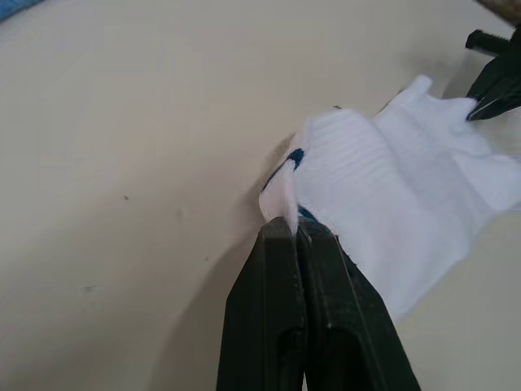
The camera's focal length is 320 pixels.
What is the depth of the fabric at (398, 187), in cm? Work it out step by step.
Physical size ≈ 8.6 cm
Opposite edges: (323, 114), (467, 254)
Apparent size = √((467 − 323)² + (254 − 114)²) = 201 px
Depth = focal length × physical size / apparent size = 320 × 8.6 / 201 = 13.7 cm
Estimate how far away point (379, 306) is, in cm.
6.3
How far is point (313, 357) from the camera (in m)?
0.061
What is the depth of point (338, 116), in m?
0.143
